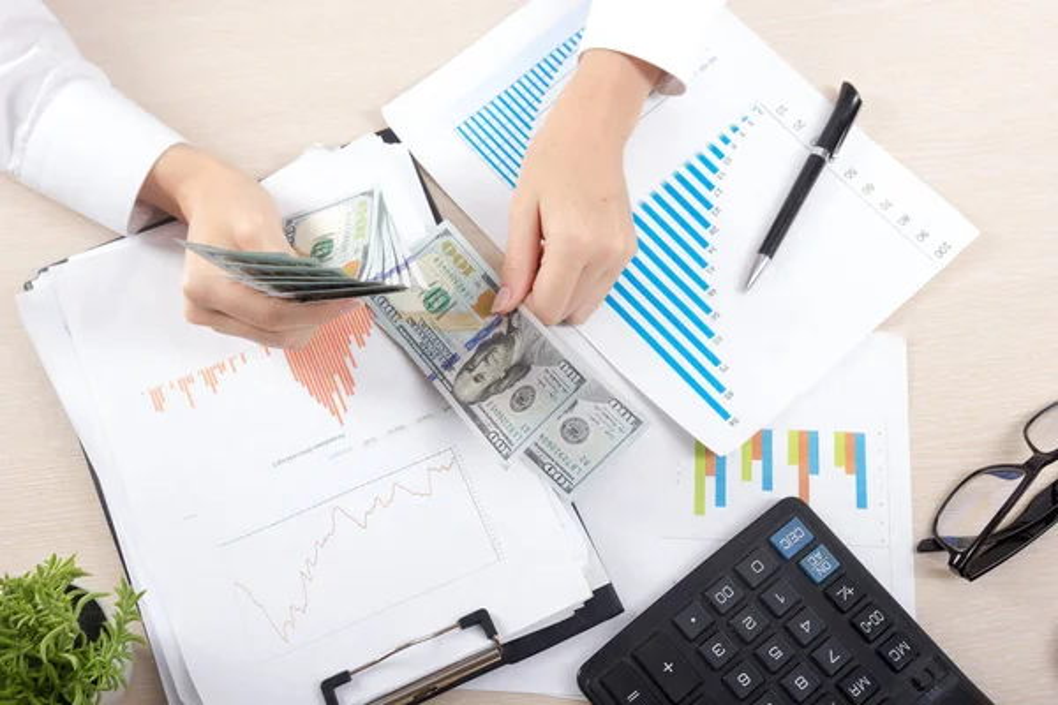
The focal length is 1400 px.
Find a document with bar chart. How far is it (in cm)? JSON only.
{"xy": [815, 467], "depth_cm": 81.0}
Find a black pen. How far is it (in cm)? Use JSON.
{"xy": [808, 177], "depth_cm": 82.6}
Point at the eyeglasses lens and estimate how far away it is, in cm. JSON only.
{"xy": [977, 504], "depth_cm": 79.9}
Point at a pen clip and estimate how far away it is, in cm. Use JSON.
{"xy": [840, 120], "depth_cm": 83.2}
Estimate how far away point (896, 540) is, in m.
0.797
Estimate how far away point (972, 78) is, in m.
0.844
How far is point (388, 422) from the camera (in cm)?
80.0
